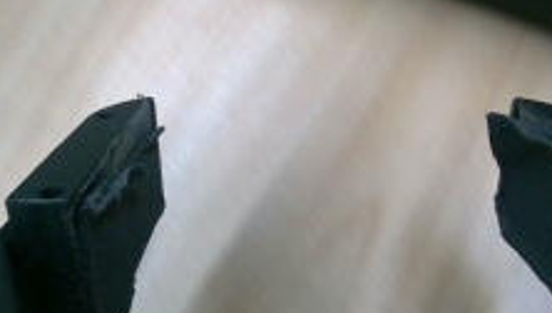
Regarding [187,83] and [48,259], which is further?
[187,83]

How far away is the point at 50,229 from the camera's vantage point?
0.230 ft

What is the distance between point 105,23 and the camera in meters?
0.15

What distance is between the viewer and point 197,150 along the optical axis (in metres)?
0.13

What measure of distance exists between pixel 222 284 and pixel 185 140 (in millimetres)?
37

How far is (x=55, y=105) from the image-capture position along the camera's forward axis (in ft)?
0.46

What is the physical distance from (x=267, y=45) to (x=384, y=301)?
72 mm

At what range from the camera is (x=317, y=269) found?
0.12 meters

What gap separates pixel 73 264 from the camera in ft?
0.23

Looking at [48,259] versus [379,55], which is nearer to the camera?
[48,259]

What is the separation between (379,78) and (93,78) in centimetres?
7.5

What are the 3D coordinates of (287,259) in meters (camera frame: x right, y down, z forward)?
(0.003, 0.023, 0.119)

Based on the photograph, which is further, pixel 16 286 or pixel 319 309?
pixel 319 309

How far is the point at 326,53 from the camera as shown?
14.1 cm

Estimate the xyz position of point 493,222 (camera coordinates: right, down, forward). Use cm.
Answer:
(4.9, 1.5, 11.8)

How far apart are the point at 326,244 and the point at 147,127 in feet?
0.15

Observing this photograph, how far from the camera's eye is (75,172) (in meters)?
0.08

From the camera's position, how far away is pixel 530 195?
8.7 cm

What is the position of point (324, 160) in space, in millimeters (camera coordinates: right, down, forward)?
(12, 1, 128)

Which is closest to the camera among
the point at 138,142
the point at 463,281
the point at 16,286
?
the point at 16,286

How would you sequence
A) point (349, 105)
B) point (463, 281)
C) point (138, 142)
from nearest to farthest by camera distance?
point (138, 142)
point (463, 281)
point (349, 105)

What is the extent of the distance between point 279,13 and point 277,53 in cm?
1.3

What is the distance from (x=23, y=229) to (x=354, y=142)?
0.08 meters
